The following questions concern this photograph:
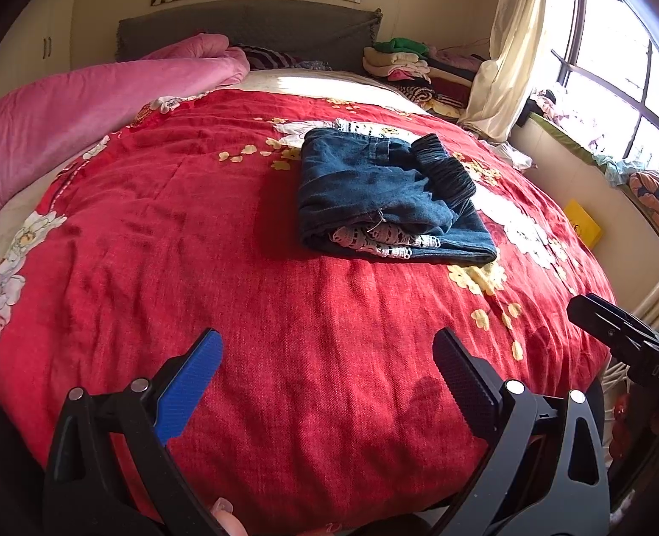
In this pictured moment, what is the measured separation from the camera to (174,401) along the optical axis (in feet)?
0.213

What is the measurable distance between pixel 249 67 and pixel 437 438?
1640 millimetres

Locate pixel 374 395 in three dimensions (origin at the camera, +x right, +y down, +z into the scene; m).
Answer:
(0.026, 0.073, 0.136)

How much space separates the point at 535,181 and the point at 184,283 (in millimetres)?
1965

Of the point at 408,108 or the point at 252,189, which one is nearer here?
the point at 252,189

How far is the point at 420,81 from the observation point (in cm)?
133.1

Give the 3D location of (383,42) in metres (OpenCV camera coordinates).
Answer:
(0.409, -1.669, 1.375)

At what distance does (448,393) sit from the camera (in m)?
0.139

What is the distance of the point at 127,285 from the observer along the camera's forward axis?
0.143m

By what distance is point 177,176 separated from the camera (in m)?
0.245

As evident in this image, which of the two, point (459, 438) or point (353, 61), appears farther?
point (353, 61)

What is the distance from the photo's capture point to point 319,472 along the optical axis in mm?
105

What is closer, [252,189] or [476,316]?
[476,316]

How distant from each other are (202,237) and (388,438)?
0.190 m

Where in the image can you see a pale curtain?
(505,62)

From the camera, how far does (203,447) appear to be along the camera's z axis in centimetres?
10.1

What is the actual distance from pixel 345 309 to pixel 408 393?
0.067m

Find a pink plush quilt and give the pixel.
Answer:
(93, 104)

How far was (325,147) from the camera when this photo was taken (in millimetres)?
233
